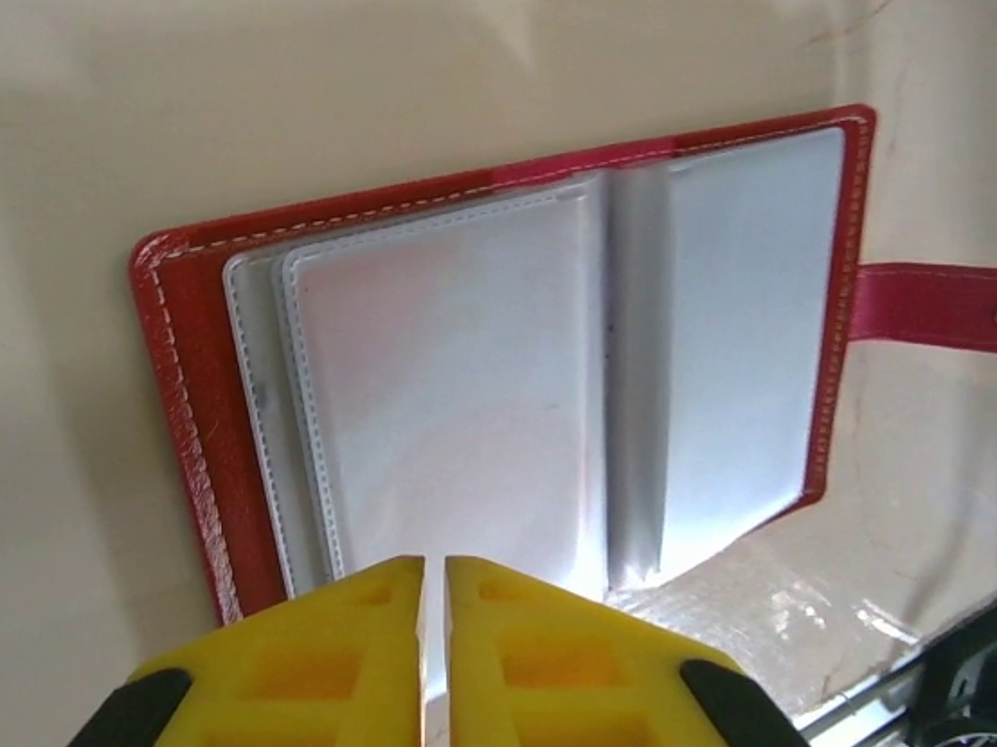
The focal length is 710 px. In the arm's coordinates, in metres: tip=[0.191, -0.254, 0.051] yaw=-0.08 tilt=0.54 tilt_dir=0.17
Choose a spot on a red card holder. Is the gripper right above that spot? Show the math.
Red card holder: pixel (177, 265)
Where the gripper would land: (354, 500)
Offset right in the picture ≈ -0.021 m
Offset up in the picture ≈ 0.041 m
Picture right, in the arm's axes = (cos(yaw), sin(yaw)) = (cos(-0.08), sin(-0.08)) = (0.997, -0.080)
Picture up, in the arm's axes = (-sin(yaw), cos(yaw)) = (0.080, 0.997)
Move = offset right × picture right + offset up × picture up = -0.021 × (0.997, -0.080) + 0.041 × (0.080, 0.997) = (-0.018, 0.043) m
Goal = tip + move = (0.191, -0.254) + (-0.018, 0.043) = (0.173, -0.211) m
Distance to move = √((-0.018)² + 0.043²) = 0.047 m
Lined up (within 0.02 m)? 0.047 ≥ 0.02, so no
